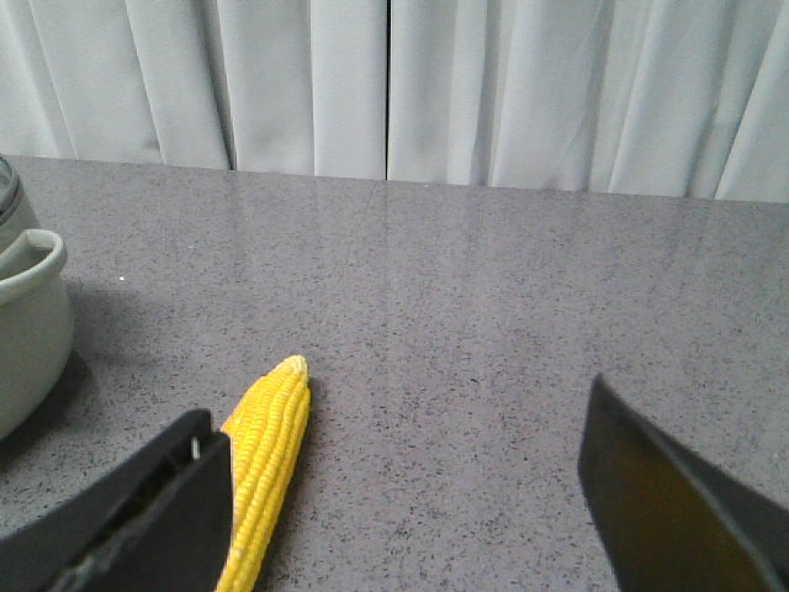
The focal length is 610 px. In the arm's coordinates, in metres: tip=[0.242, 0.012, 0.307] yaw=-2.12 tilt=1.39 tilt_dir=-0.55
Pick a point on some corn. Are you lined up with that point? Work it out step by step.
Corn: at (266, 482)
Spot straight below the gripper: below the image
Error right in the image ~ -0.070 m
Error up in the image ~ 0.131 m
Image right, in the arm's axes = (cos(yaw), sin(yaw)) = (cos(-2.12), sin(-2.12)) = (-0.522, -0.853)
Image up, in the arm's axes = (-sin(yaw), cos(yaw)) = (0.853, -0.522)
Move = error right * image right + error up * image up = -0.070 * (-0.522, -0.853) + 0.131 * (0.853, -0.522) = (0.148, -0.009) m
New position = tip + move = (0.242, 0.012) + (0.148, -0.009) = (0.390, 0.003) m
Distance to move = sqrt(0.148**2 + (-0.009)**2) = 0.148 m
Lined up (within 0.02 m)? 0.148 >= 0.02, so no
